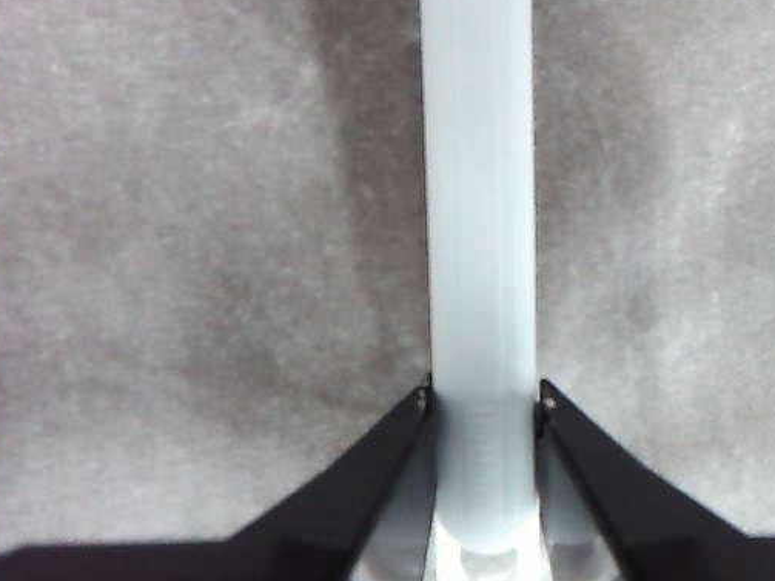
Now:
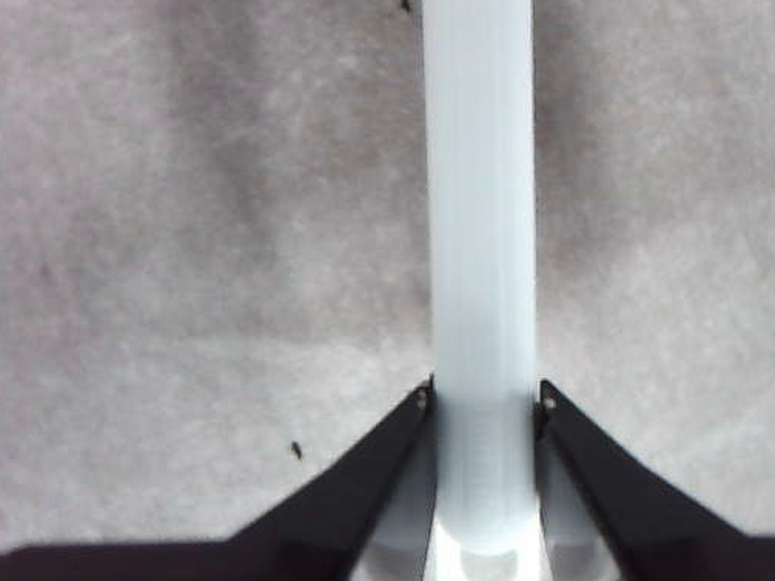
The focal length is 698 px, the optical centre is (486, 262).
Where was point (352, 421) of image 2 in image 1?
hidden
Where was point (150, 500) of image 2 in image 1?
hidden
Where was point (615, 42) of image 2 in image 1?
[700, 53]
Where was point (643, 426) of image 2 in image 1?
hidden
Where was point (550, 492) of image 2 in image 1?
on the gripper
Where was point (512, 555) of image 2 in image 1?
moved
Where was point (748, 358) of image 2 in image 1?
out of view
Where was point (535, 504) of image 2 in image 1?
moved
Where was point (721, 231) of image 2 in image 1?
out of view
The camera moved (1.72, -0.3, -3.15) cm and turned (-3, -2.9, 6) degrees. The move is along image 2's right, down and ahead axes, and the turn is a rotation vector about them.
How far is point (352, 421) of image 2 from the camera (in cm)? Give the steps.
In image 1: hidden, so can't triangulate
Depth ~ 18.9 cm
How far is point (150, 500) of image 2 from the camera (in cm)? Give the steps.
In image 1: hidden, so can't triangulate
Depth ~ 18.7 cm
